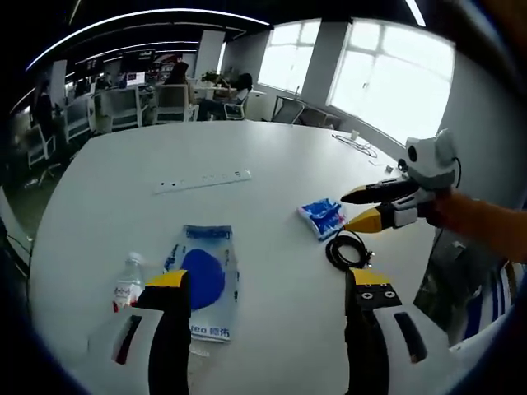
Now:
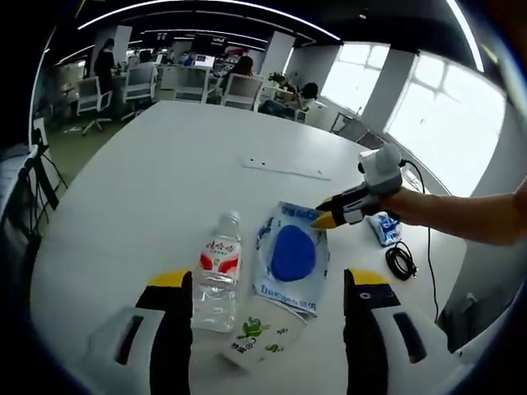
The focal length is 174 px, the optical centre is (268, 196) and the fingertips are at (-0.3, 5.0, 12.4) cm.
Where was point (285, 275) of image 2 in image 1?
[193, 304]
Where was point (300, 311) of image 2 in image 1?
[211, 339]
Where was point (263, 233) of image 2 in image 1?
[169, 264]
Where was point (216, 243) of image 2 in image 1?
[118, 288]
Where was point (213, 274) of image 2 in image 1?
[120, 316]
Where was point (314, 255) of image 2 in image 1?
[222, 277]
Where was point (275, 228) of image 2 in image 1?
[180, 256]
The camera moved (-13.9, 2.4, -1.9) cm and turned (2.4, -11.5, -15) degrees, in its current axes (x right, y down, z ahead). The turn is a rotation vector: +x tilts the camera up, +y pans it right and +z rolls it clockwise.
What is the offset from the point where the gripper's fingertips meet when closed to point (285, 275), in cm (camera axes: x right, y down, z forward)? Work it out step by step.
Match in image 1: (193, 304)
Lens distortion: too large to triangulate
Estimated depth ≈ 24.3 cm
Right of the camera ≈ 2.7 cm
Down from the camera ≈ 12.0 cm
Offset = (right, down, depth) − fingertips = (2.7, 12.0, 24.3) − (-0.3, 5.0, 12.4) = (3.0, 7.0, 11.9) cm
Would the fingertips close on that exact spot? no
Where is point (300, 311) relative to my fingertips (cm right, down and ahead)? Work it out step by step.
Match in image 1: (211, 339)
Lens distortion: too large to triangulate
Estimated depth ≈ 19.5 cm
Right of the camera ≈ 4.4 cm
Down from the camera ≈ 15.6 cm
Offset = (right, down, depth) − fingertips = (4.4, 15.6, 19.5) − (-0.3, 5.0, 12.4) = (4.7, 10.6, 7.1) cm
Would the fingertips close on that exact spot? no
